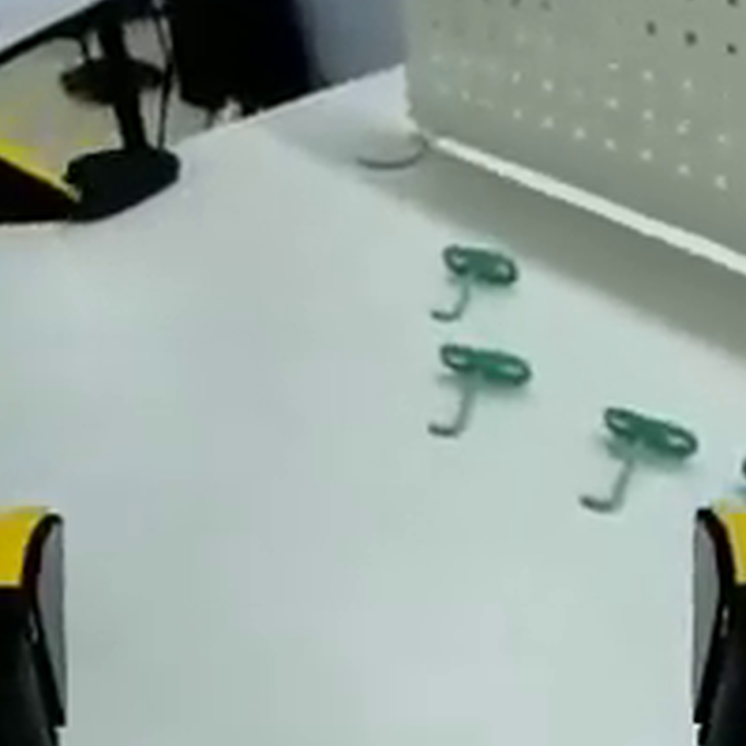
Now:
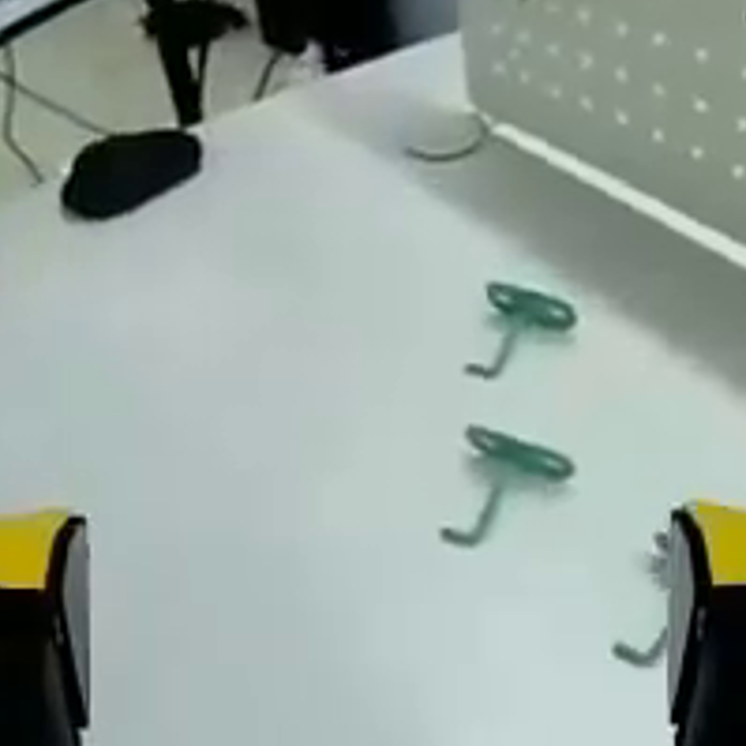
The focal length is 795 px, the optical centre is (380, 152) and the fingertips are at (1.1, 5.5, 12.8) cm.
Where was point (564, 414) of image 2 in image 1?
[519, 343]
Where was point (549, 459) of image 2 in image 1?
[511, 366]
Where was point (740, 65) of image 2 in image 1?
[679, 79]
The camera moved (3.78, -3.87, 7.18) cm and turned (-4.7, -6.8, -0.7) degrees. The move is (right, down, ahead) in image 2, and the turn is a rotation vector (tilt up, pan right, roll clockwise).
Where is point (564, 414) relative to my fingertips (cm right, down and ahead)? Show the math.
In image 1: (519, 343)
Lens distortion: significant, but it mostly cancels in the depth
With the camera's turn undone = (519, 343) rotated by (4.7, 6.8, 0.7) degrees = (614, 282)
Disparity in y = 282 - 414 = -132 px
Pixels from centre = 282 - 152 = 130 px
Depth = (focal length * move down - pixels from centre * move ahead) / disparity = (795 * (-3.87) - 130 * 7.18) / (-132) = (-3076.65 - 933.4) / (-132) = -4010.05 / (-132) = 30.4 cm
Right of the camera ~ 7.5 cm
Down from the camera ~ 10.6 cm
Offset = (right, down, depth) - fingertips = (7.5, 10.6, 30.4) - (1.1, 5.5, 12.8) = (6.4, 5.1, 17.6) cm
Would the fingertips close on that exact spot? no
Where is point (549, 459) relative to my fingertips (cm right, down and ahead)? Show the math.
In image 1: (511, 366)
Lens distortion: significant, but it mostly cancels in the depth
With the camera's turn undone = (511, 366) rotated by (4.7, 6.8, 0.7) degrees = (605, 304)
Disparity in y = 304 - 459 = -155 px
Pixels from centre = 304 - 152 = 152 px
Depth = (focal length * move down - pixels from centre * move ahead) / disparity = (795 * (-3.87) - 152 * 7.18) / (-155) = (-3076.65 - 1091.36) / (-155) = -4168.01 / (-155) = 26.9 cm
Right of the camera ~ 6.1 cm
Down from the camera ~ 11.2 cm
Offset = (right, down, depth) - fingertips = (6.1, 11.2, 26.9) - (1.1, 5.5, 12.8) = (5.0, 5.7, 14.1) cm
Would the fingertips close on that exact spot? no
